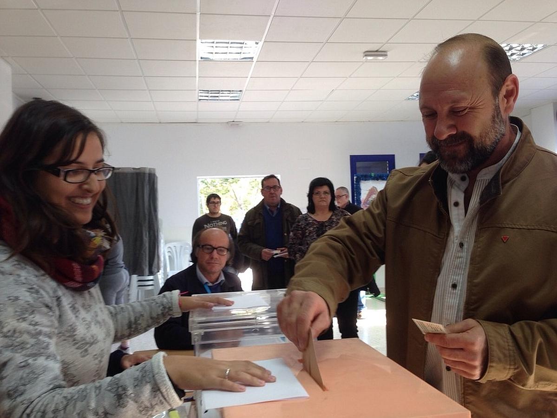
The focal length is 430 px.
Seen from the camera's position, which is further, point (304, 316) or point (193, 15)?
point (193, 15)

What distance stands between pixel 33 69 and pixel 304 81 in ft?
9.36

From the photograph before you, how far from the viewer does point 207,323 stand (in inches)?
42.8

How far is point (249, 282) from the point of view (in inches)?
277

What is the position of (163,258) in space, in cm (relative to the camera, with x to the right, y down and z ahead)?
(-160, 69, 604)

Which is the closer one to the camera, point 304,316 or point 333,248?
point 304,316

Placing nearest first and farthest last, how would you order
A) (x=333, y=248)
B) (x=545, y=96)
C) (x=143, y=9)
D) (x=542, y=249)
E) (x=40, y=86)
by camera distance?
(x=542, y=249) → (x=333, y=248) → (x=143, y=9) → (x=40, y=86) → (x=545, y=96)

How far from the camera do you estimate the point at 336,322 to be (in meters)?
4.83

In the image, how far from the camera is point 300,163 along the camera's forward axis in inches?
282

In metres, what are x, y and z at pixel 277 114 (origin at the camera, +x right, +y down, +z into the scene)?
(-0.02, -1.43, 6.61)

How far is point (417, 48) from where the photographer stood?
13.7ft

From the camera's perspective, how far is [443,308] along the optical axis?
0.94 meters

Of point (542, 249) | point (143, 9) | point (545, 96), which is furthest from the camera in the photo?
point (545, 96)

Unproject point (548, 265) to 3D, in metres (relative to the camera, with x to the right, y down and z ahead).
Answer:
(0.50, 0.10, 0.80)

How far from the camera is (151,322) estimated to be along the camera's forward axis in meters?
1.22

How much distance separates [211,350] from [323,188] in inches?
108

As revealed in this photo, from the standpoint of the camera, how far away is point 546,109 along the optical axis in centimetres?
668

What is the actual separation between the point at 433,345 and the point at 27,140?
3.03ft

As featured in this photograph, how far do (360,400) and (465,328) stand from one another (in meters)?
0.27

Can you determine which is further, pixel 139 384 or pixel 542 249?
pixel 542 249

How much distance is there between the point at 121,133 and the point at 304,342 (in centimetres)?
659

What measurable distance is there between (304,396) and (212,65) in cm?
428

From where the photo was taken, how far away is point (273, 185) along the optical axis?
384 centimetres
